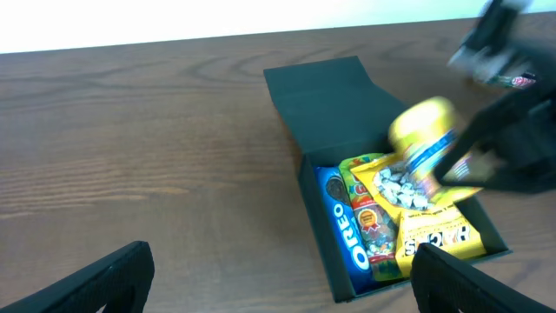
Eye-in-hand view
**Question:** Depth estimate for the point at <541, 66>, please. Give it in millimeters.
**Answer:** 194 mm

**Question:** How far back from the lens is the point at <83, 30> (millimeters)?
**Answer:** 547 mm

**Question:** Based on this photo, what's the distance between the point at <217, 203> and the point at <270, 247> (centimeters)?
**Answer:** 10.1 cm

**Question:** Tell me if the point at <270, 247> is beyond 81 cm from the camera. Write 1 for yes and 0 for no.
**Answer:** 0

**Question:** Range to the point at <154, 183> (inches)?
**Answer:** 16.8 in

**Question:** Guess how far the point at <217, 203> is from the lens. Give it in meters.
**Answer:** 0.416 m

